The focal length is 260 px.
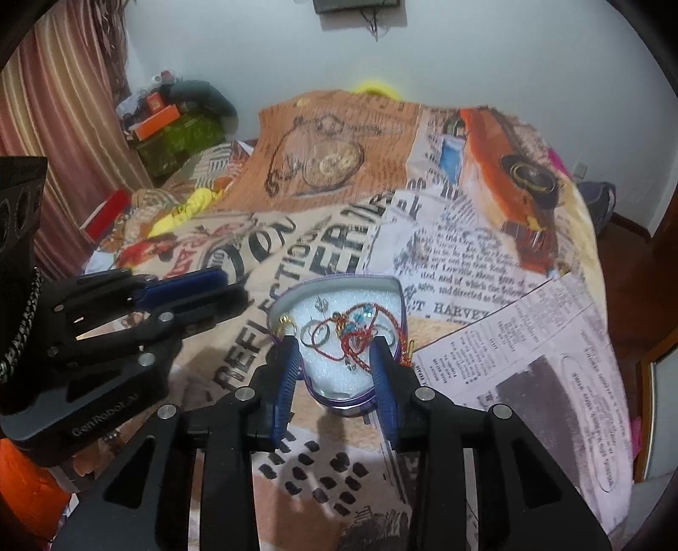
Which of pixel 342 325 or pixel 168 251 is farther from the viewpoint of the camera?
pixel 168 251

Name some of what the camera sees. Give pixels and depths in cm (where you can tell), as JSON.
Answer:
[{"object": "striped curtain", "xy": [64, 127]}, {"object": "heart-shaped purple tin", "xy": [394, 286], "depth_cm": 18.5}, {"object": "small stud", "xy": [320, 303], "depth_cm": 19.1}, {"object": "newspaper-print sheet", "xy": [466, 263], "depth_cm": 21.4}]

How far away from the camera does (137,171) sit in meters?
1.287

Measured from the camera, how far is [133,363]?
69mm

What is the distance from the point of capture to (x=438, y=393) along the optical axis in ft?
0.252

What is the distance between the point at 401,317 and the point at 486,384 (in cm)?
8.1

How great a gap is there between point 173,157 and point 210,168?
0.594 m

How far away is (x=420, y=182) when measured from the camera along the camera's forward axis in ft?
1.187

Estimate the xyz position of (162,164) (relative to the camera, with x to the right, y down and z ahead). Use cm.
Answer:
(-103.4, -71.5, 126.2)

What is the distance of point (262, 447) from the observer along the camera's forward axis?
6.6 centimetres

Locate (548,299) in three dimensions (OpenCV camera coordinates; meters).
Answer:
(0.197, 0.017, 0.175)

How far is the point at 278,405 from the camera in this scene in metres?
0.077

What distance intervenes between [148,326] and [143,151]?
174.9cm

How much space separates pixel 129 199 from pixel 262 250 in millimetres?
1069

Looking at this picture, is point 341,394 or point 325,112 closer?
point 341,394

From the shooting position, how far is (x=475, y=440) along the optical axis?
61 millimetres

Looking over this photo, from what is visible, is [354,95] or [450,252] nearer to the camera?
[450,252]

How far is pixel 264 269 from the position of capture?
246 millimetres
